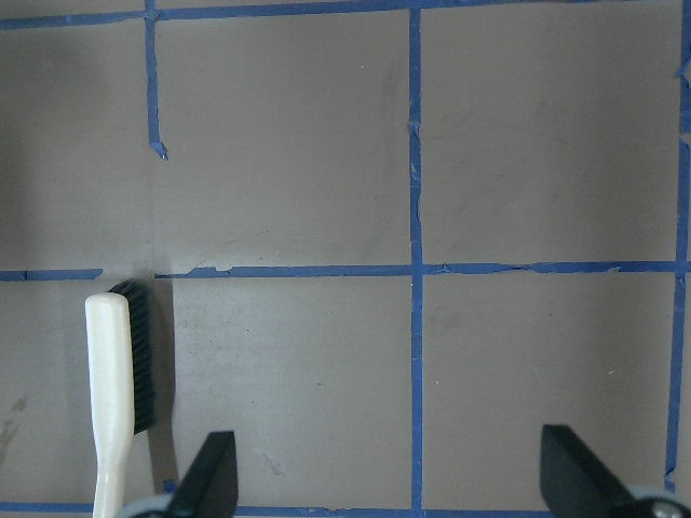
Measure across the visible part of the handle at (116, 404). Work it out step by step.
Actual span: about 3.5 cm
Endpoints: (91, 405), (133, 404)
Span in the image = sqrt((133 - 91)^2 + (405 - 404)^2) = 42 px
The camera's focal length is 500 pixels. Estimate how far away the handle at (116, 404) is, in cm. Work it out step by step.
Depth = focal length * actual span / span in the image = 500 * 3.5 / 42 = 41.7 cm
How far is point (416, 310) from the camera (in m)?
0.469
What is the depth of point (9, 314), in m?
0.493
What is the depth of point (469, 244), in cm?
46.0
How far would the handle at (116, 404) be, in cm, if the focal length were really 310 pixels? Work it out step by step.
Depth = focal length * actual span / span in the image = 310 * 3.5 / 42 = 25.8 cm
